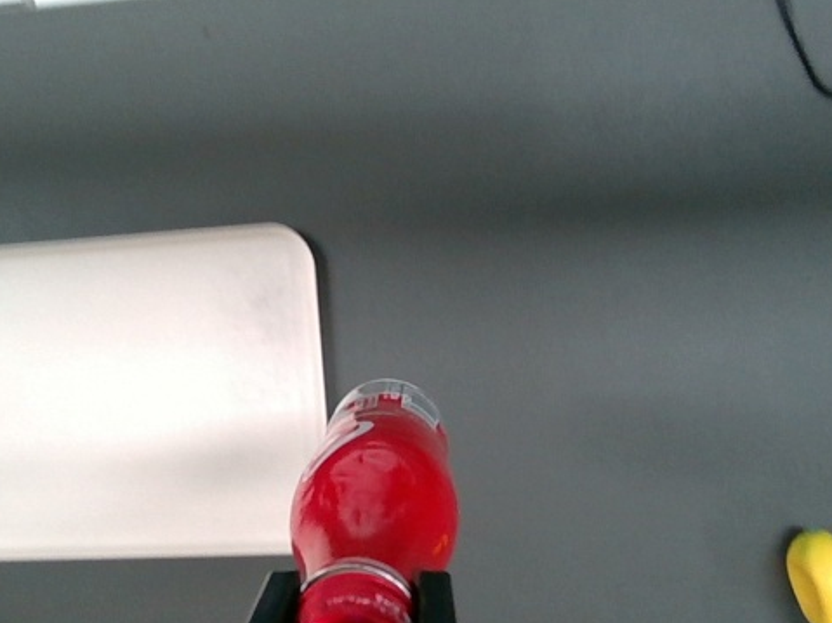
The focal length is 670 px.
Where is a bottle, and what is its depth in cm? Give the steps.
Position in the image: (374, 505)
Opposite edges: (294, 552), (450, 554)
Apparent size = √((450 − 294)² + (554 − 552)²) = 156 px
True size ≈ 4.2 cm
Depth = focal length × true size ÷ apparent size = 670 × 4.2 ÷ 156 = 18.0 cm
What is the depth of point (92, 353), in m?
0.562
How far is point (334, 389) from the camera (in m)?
0.549
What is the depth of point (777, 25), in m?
0.494
